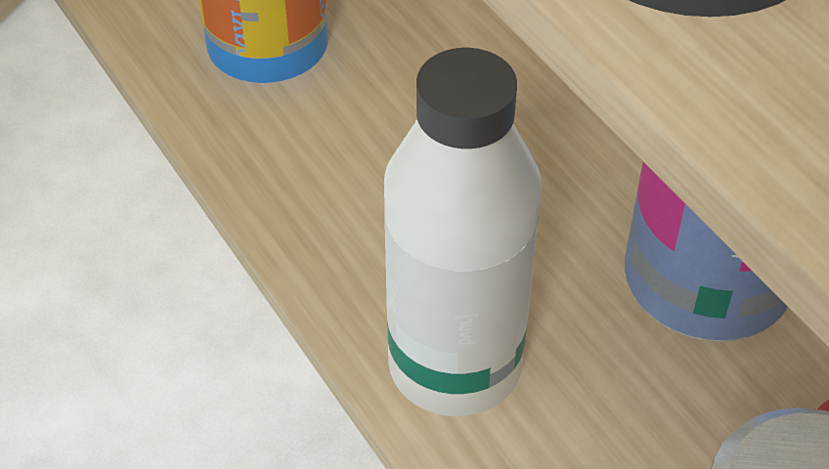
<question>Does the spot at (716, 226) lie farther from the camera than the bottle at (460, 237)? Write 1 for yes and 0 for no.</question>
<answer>0</answer>
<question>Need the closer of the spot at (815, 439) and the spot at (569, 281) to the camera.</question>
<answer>The spot at (815, 439)</answer>
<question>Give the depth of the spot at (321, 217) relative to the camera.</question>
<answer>22.5 in</answer>
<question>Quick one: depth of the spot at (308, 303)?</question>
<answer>21.4 in</answer>
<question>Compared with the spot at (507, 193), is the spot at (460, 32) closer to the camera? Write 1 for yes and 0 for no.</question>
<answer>0</answer>
